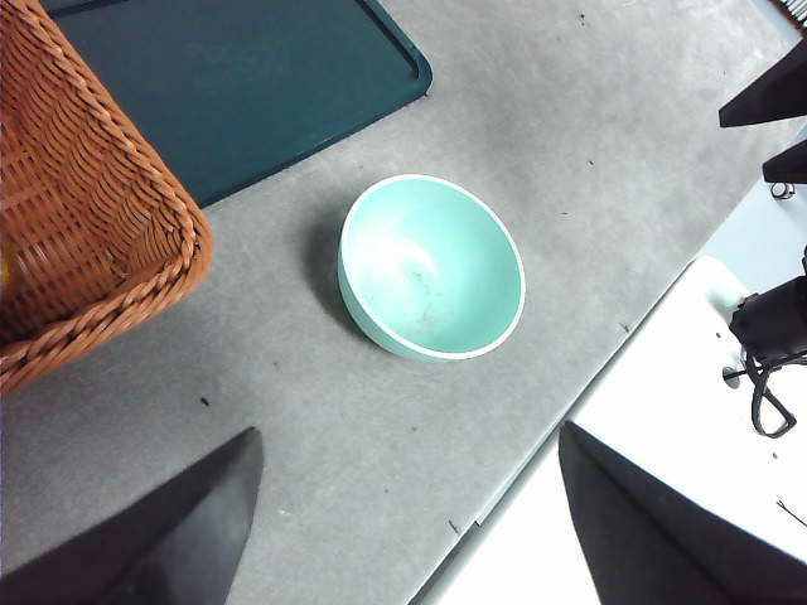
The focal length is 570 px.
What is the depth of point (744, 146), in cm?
64.3
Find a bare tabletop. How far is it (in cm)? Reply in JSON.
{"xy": [605, 178], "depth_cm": 52.2}
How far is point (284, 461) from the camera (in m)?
0.312
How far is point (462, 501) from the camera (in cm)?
34.5
